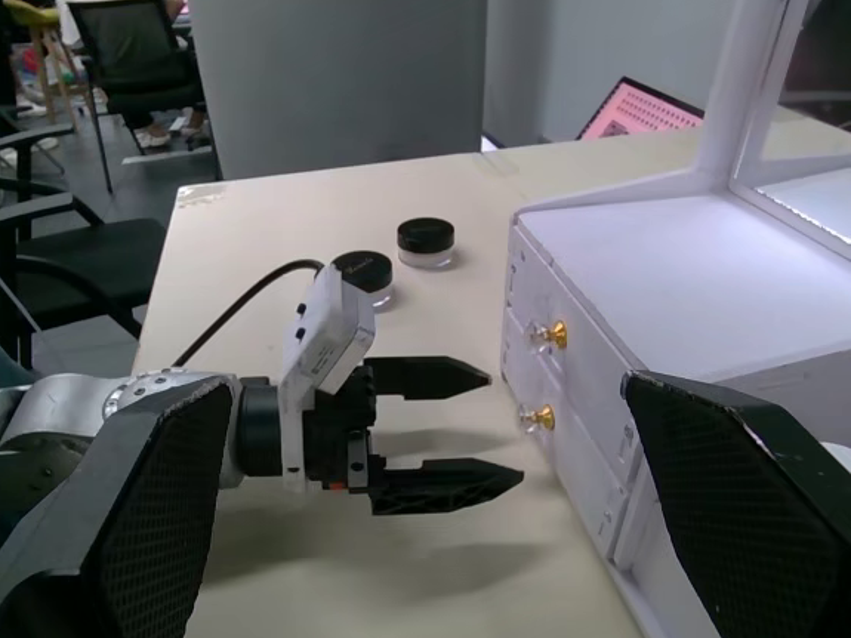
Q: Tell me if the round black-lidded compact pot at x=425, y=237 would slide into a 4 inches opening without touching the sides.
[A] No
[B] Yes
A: B
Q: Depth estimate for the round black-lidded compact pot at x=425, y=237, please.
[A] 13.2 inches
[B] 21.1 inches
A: B
